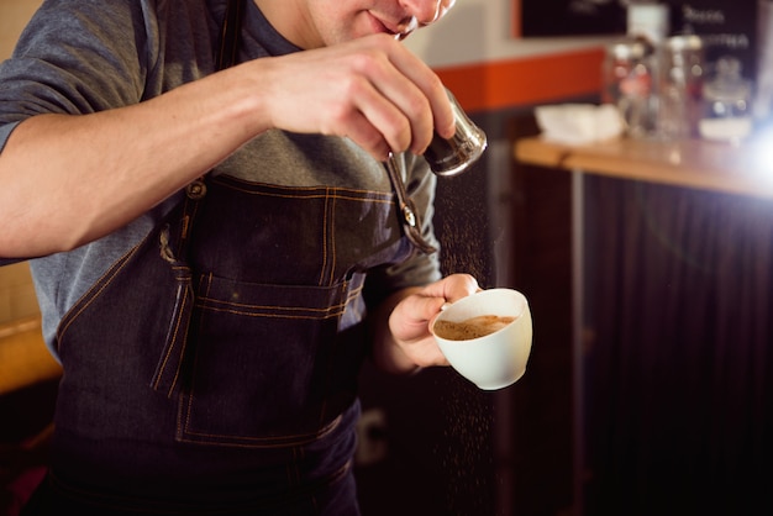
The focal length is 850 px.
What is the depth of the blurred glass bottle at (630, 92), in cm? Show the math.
Edges: (635, 37), (635, 135)
Real size ≈ 35.6 cm
Apparent size = 135 − 37 = 98 px
Distance from the camera = focal length × real size / apparent size = 850 × 35.6 / 98 = 308.8 cm
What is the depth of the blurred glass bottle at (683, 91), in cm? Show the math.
Edges: (682, 35), (680, 136)
Real size ≈ 36.1 cm
Apparent size = √((682 − 680)² + (136 − 35)²) = 101 px
Distance from the camera = focal length × real size / apparent size = 850 × 36.1 / 101 = 303.8 cm
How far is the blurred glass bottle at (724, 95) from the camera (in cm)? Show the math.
Edges: (732, 57), (723, 141)
Real size ≈ 28.8 cm
Apparent size = √((732 − 723)² + (141 − 57)²) = 84 px
Distance from the camera = focal length × real size / apparent size = 850 × 28.8 / 84 = 291.4 cm
